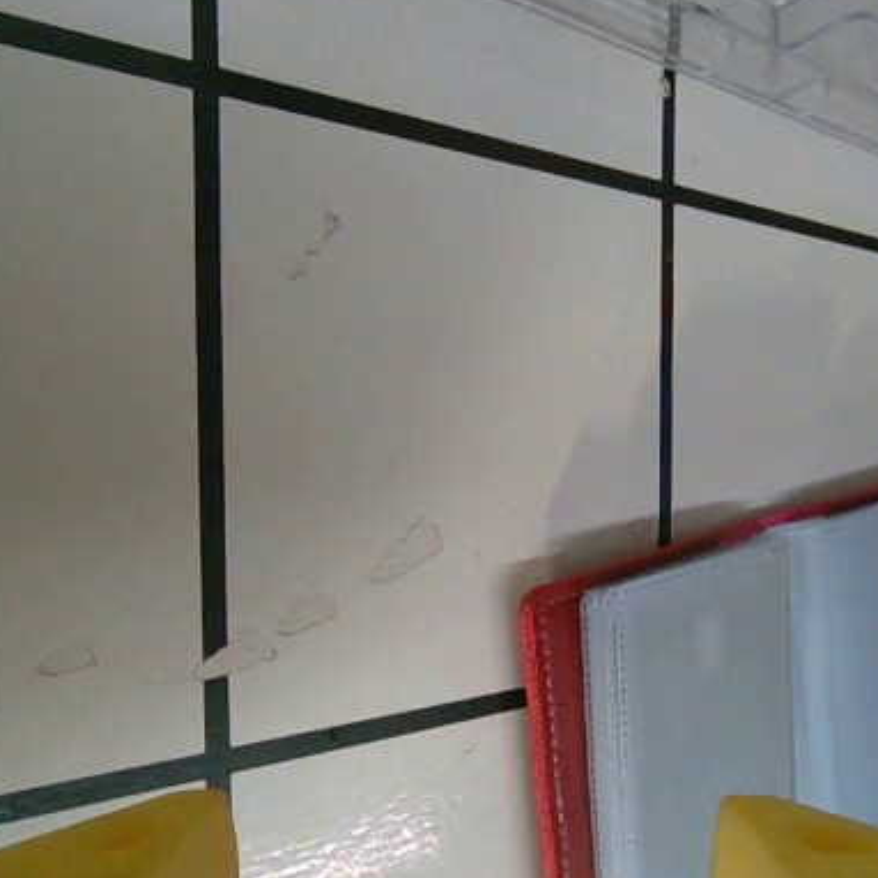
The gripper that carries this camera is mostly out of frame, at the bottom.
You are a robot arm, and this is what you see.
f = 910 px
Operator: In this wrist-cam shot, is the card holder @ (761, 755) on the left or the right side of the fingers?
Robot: Right
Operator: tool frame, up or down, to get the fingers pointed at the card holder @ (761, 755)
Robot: Down
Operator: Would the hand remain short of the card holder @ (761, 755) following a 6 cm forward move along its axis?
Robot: Yes
